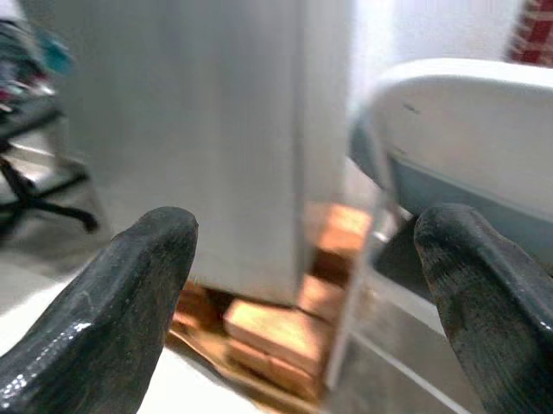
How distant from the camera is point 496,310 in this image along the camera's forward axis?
0.218 feet

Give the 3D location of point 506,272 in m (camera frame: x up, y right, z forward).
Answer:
(-0.013, 0.044, 0.066)

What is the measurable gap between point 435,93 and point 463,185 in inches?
5.28

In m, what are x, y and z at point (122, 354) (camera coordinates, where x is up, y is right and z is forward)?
(-0.028, -0.028, 0.063)

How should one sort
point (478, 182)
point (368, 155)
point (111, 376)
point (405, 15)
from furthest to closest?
1. point (405, 15)
2. point (368, 155)
3. point (478, 182)
4. point (111, 376)

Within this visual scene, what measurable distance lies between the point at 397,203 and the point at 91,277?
52.8cm

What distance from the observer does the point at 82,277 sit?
2.51 inches

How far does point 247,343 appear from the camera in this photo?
72.9 cm

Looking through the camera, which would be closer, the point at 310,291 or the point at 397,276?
the point at 397,276

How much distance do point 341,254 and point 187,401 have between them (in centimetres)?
48.4

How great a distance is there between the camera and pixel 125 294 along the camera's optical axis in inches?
2.44

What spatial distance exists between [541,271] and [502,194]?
35.0 centimetres

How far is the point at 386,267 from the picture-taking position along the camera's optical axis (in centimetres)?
54.1

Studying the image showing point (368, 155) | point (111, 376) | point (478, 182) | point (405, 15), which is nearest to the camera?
point (111, 376)

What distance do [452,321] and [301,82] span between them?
421mm

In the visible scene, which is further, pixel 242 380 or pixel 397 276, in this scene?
pixel 242 380

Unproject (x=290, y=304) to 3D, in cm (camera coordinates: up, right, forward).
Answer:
(-21.7, 2.9, 73.5)

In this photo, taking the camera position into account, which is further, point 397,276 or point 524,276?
point 397,276

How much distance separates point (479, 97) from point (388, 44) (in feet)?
1.66

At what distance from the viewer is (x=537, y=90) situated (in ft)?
0.83

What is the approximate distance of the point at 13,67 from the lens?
1020 mm

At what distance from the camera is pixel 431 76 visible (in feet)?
1.01

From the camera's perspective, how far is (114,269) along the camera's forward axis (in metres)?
0.07
